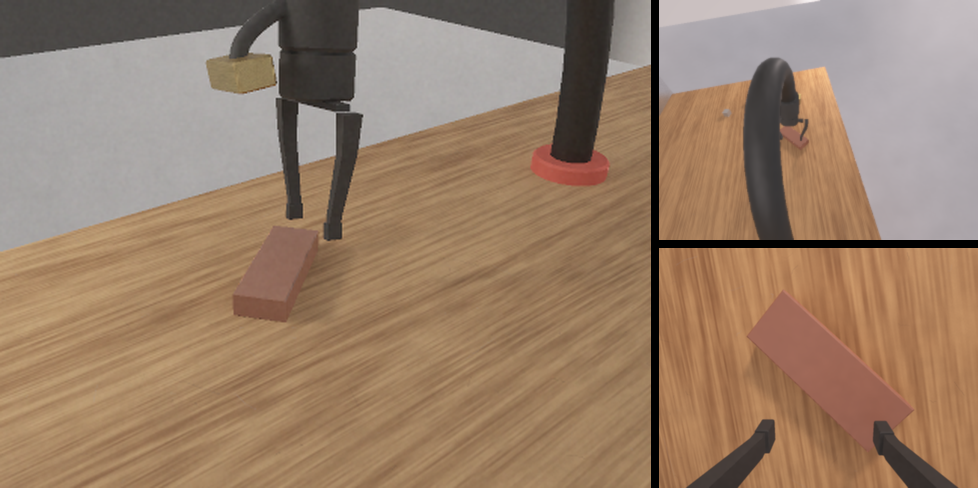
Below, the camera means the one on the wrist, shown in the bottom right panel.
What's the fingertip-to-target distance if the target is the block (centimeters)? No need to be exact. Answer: 4
